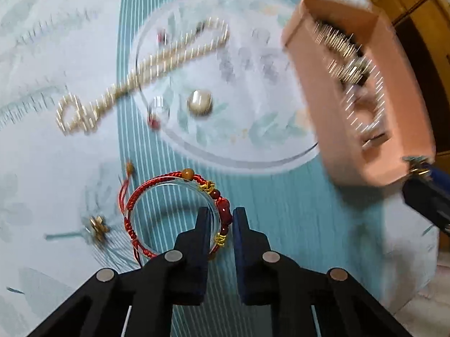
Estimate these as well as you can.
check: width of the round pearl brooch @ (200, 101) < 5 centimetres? Yes
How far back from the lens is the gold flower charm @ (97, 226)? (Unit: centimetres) About 15.0 centimetres
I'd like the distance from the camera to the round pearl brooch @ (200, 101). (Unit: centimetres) About 17.2 centimetres
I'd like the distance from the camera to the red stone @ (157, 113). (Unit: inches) About 6.6 inches
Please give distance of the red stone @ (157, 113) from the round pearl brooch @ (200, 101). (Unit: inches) About 1.4 inches
